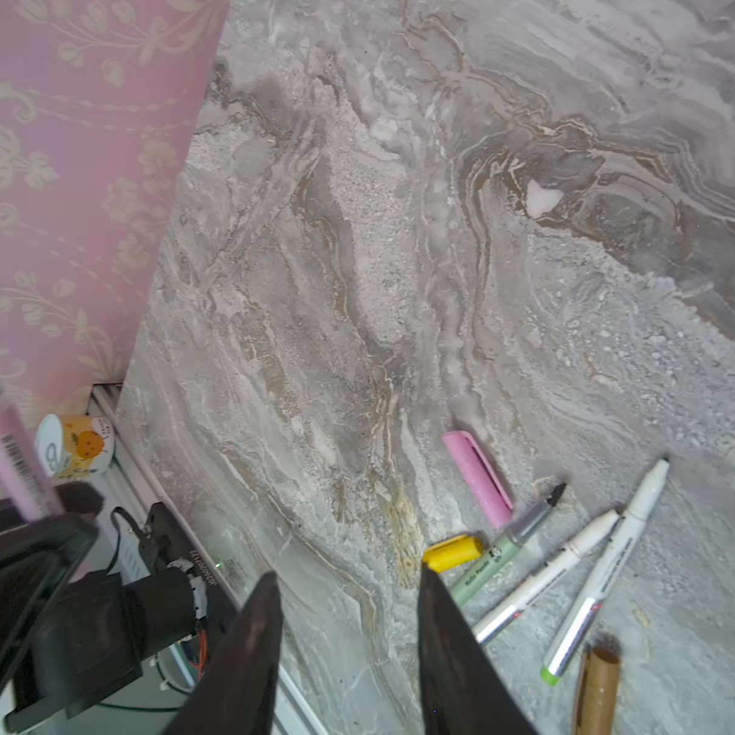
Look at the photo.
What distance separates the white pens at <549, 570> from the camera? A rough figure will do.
225 mm
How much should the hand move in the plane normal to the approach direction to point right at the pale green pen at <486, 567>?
Right by 85 mm; down by 124 mm
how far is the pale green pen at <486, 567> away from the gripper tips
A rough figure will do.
182 mm
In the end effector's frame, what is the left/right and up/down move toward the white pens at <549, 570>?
Right by 113 mm; down by 111 mm
